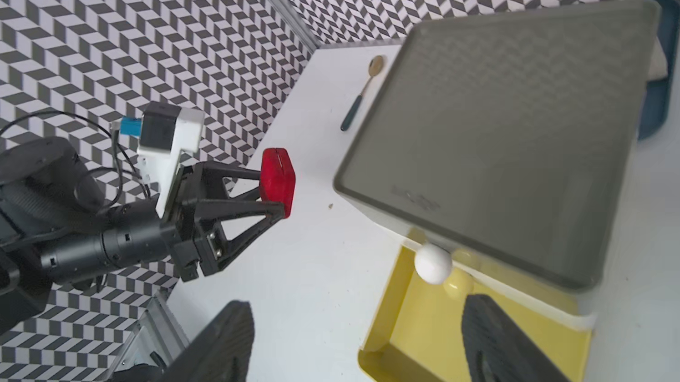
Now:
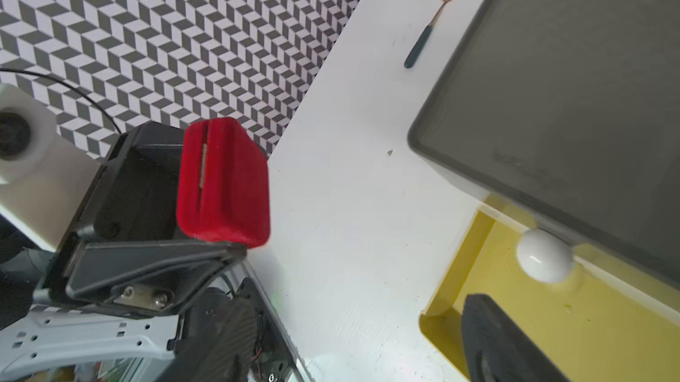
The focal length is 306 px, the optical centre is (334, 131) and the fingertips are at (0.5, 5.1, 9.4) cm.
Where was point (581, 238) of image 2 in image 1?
[455, 245]
